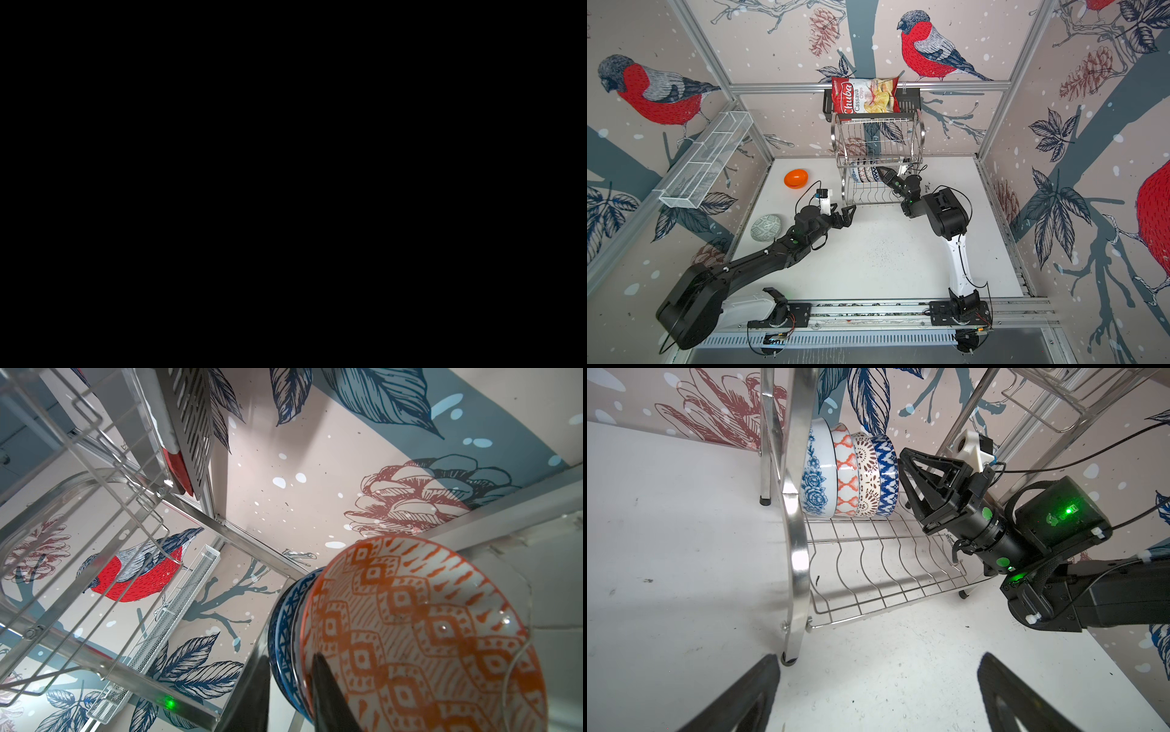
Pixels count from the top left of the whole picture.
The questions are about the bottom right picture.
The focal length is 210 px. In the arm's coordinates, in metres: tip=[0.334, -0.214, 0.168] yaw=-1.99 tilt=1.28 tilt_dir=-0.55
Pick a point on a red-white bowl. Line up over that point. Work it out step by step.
Red-white bowl: at (847, 475)
Spot straight below the gripper: (810, 716)
Gap right in the image: about -0.025 m, after correcting for the viewing angle (in raw pixels, the point is right of the landing spot)
Gap up in the image: about 0.193 m
Image right, in the arm's axes = (cos(yaw), sin(yaw)) = (cos(-1.99), sin(-1.99)) = (-0.407, -0.913)
Image up, in the arm's axes = (-sin(yaw), cos(yaw)) = (0.913, -0.407)
Move = gap right * image right + gap up * image up = -0.025 * (-0.407, -0.913) + 0.193 * (0.913, -0.407) = (0.186, -0.056) m
New position = tip + move = (0.334, -0.214) + (0.186, -0.056) = (0.520, -0.270) m
Distance to move = sqrt(0.186^2 + (-0.056)^2) = 0.194 m
Already lined up (within 0.02 m)? 0.194 >= 0.02, so no
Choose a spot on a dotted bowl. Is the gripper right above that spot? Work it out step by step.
Dotted bowl: at (868, 475)
Spot straight below the gripper: (810, 716)
Gap right in the image: about 0.001 m
Gap up in the image: about 0.209 m
Image right, in the arm's axes = (cos(yaw), sin(yaw)) = (cos(-1.99), sin(-1.99)) = (-0.407, -0.913)
Image up, in the arm's axes = (-sin(yaw), cos(yaw)) = (0.913, -0.407)
Move = gap right * image right + gap up * image up = 0.001 * (-0.407, -0.913) + 0.209 * (0.913, -0.407) = (0.190, -0.086) m
New position = tip + move = (0.334, -0.214) + (0.190, -0.086) = (0.524, -0.300) m
Distance to move = sqrt(0.190^2 + (-0.086)^2) = 0.209 m
Lined up (within 0.02 m)? 0.209 >= 0.02, so no
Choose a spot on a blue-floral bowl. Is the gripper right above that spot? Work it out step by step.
Blue-floral bowl: at (817, 472)
Spot straight below the gripper: (810, 716)
Gap right in the image: about -0.057 m, after correcting for the viewing angle (in raw pixels, the point is right of the landing spot)
Gap up in the image: about 0.178 m
Image right, in the arm's axes = (cos(yaw), sin(yaw)) = (cos(-1.99), sin(-1.99)) = (-0.407, -0.913)
Image up, in the arm's axes = (-sin(yaw), cos(yaw)) = (0.913, -0.407)
Move = gap right * image right + gap up * image up = -0.057 * (-0.407, -0.913) + 0.178 * (0.913, -0.407) = (0.186, -0.020) m
New position = tip + move = (0.334, -0.214) + (0.186, -0.020) = (0.520, -0.234) m
Distance to move = sqrt(0.186^2 + (-0.020)^2) = 0.187 m
Lined up (within 0.02 m)? 0.187 >= 0.02, so no
